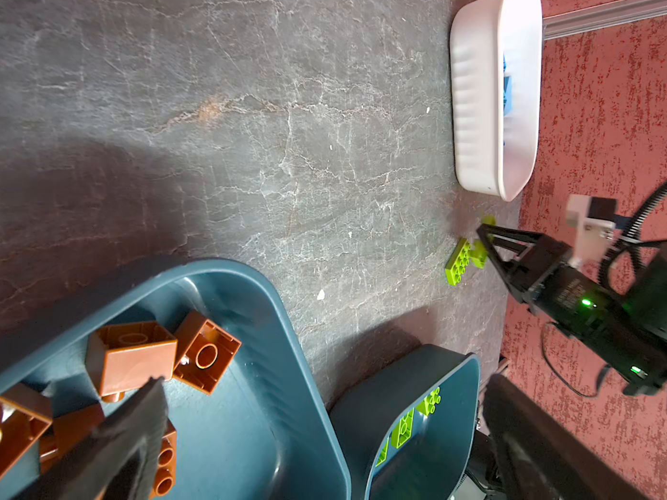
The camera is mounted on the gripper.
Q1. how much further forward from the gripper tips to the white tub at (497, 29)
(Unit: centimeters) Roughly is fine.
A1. 33 cm.

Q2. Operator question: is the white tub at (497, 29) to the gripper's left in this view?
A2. No.

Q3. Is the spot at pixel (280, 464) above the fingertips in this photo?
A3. No.

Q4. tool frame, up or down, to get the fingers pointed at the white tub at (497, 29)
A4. Up.

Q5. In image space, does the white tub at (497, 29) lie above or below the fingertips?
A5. Above.

